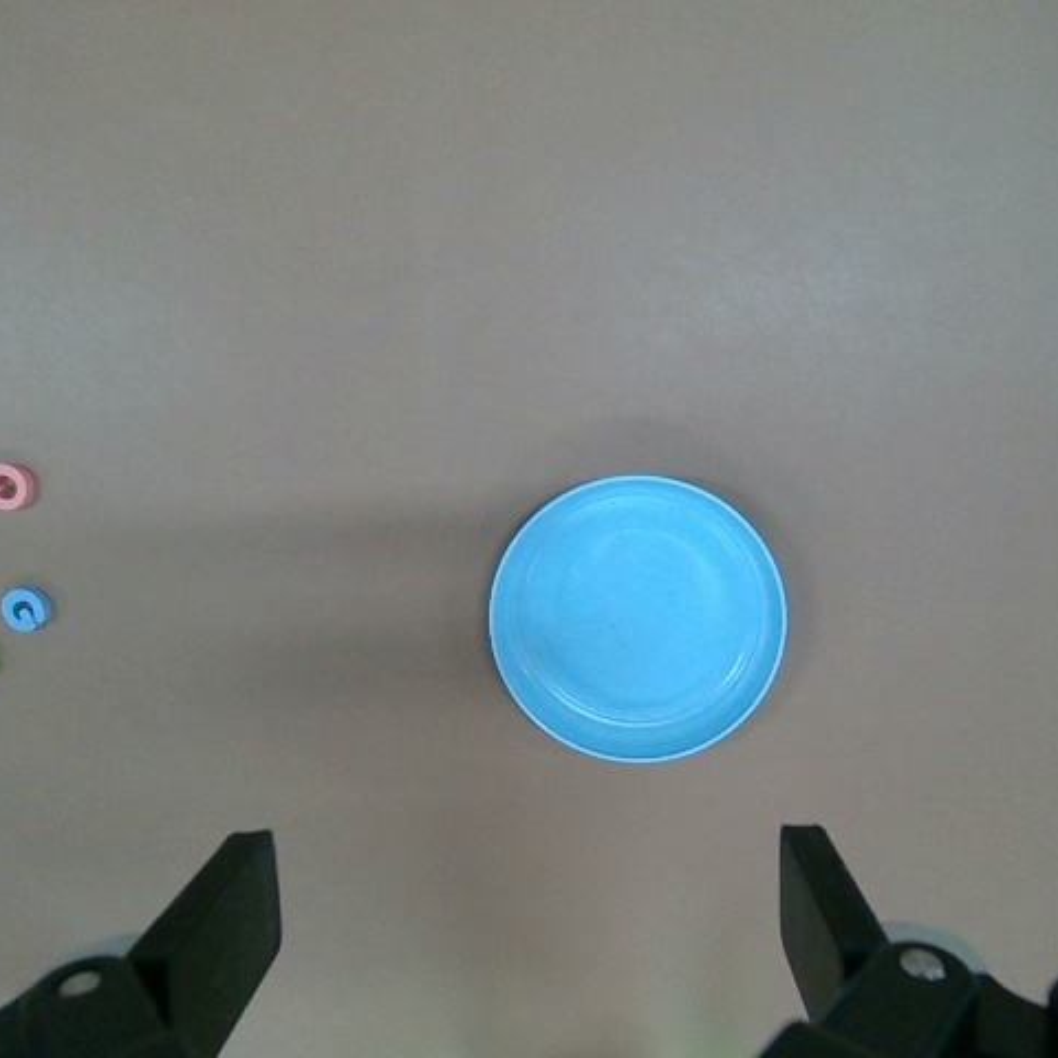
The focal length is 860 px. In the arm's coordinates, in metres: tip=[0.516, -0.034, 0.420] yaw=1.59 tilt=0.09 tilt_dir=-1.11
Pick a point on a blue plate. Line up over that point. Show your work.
Blue plate: at (635, 594)
Spot straight below the gripper: (615, 523)
Error right in the image ≈ 0.014 m
Error up in the image ≈ -0.048 m
Image right, in the arm's axes = (cos(yaw), sin(yaw)) = (cos(1.59), sin(1.59)) = (-0.019, 1.000)
Image up, in the arm's axes = (-sin(yaw), cos(yaw)) = (-1.000, -0.019)
Move = error right × image right + error up × image up = 0.014 × (-0.019, 1.000) + (-0.048) × (-1.000, -0.019) = (0.048, 0.015) m
Target = tip + move = (0.516, -0.034) + (0.048, 0.015) = (0.564, -0.019) m
Distance to move = √(0.048² + 0.015²) = 0.050 m
Lined up before the move (within 0.02 m)? 0.050 ≥ 0.02, so no
